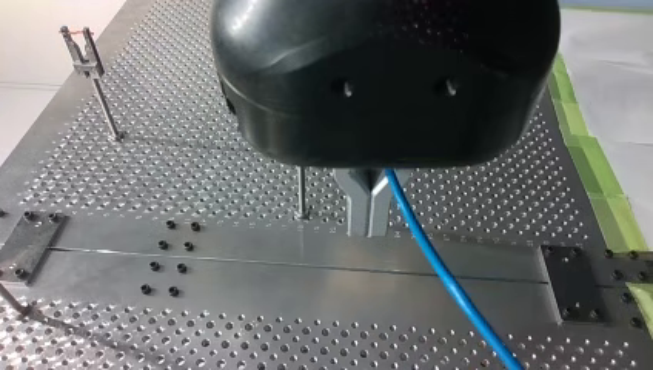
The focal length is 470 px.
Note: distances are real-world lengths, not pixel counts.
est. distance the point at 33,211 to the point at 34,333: 17.0cm
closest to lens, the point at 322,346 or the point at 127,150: the point at 322,346
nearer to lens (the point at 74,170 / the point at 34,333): the point at 34,333
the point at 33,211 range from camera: 57.6cm
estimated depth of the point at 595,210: 61.2cm
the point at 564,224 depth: 59.4cm
